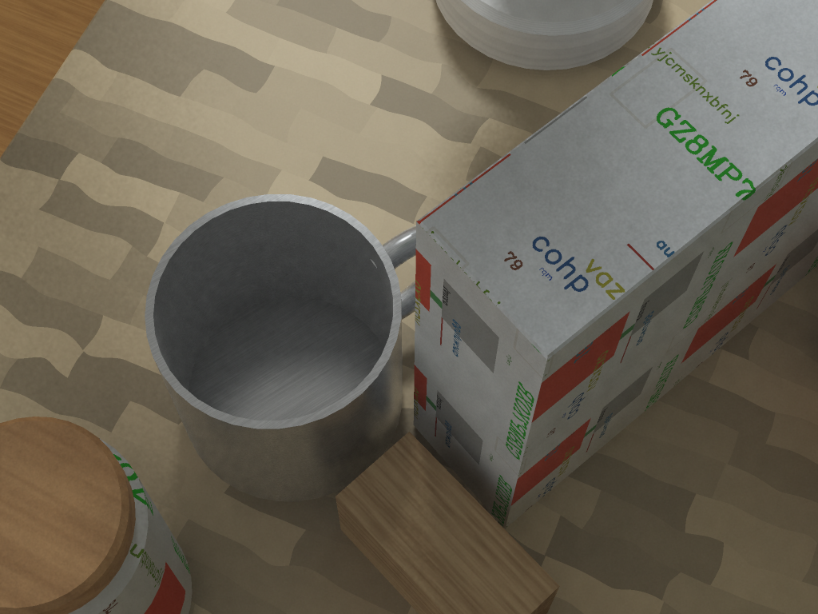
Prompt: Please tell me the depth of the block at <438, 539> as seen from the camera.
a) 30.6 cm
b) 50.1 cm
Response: b)

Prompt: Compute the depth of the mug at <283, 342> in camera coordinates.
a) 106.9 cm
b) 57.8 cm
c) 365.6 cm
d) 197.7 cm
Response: b)

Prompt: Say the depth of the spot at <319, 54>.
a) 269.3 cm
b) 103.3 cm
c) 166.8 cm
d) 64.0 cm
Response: d)

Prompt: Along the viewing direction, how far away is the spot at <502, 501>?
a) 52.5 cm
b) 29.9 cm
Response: a)

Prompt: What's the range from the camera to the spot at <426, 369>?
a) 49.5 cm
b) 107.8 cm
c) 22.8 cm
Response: a)

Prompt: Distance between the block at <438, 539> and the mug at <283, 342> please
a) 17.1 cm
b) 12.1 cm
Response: b)

